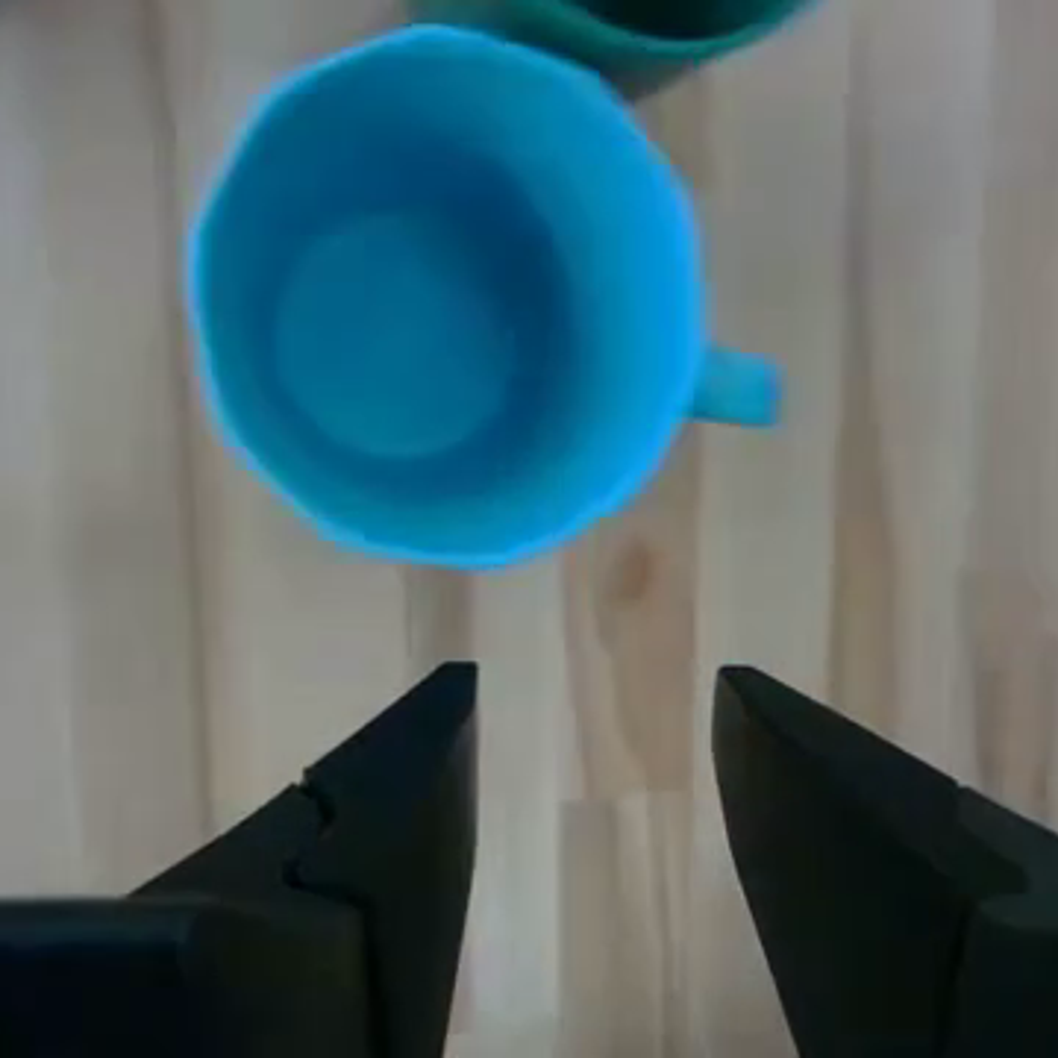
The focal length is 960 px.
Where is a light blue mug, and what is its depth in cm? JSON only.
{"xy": [442, 295], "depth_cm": 24.5}
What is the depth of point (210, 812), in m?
0.26
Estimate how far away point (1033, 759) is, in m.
0.32
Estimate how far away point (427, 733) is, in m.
0.09
